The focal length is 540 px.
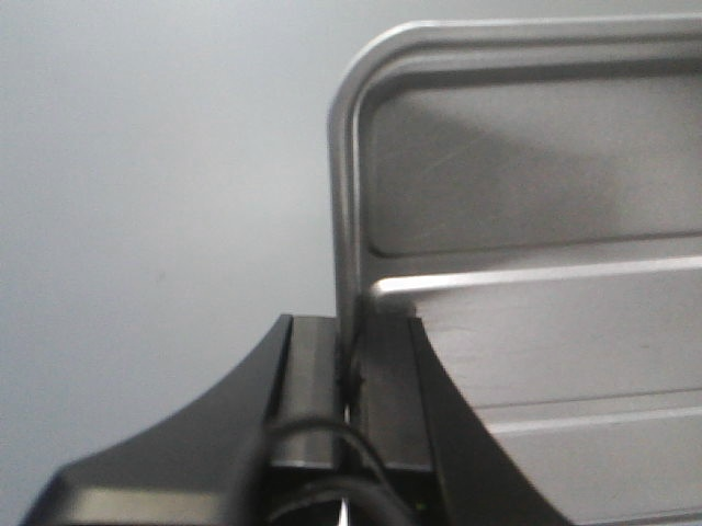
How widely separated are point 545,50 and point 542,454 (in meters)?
0.108

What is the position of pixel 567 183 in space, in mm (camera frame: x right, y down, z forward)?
(54, -13, 128)

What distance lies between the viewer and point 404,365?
0.100 meters

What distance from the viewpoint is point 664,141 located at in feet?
0.416

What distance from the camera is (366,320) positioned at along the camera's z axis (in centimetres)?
11.9

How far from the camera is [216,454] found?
6.7cm

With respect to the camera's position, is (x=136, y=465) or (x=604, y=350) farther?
(x=604, y=350)

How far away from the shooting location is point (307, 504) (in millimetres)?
77

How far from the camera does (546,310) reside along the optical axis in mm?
135

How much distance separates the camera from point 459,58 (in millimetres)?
109

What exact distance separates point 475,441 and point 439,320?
0.055 m

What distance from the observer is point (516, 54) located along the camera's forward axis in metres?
0.111

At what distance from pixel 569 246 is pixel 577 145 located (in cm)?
2.5

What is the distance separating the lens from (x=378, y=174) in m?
0.120

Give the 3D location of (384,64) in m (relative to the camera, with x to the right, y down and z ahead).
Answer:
(0.009, -0.034, 0.107)

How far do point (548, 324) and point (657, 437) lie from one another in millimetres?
53

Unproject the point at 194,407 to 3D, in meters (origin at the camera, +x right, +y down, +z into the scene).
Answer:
(-0.021, 0.025, 0.081)

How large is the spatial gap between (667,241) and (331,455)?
0.105 meters

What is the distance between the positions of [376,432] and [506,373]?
0.074 m

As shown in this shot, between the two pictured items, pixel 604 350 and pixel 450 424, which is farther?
pixel 604 350
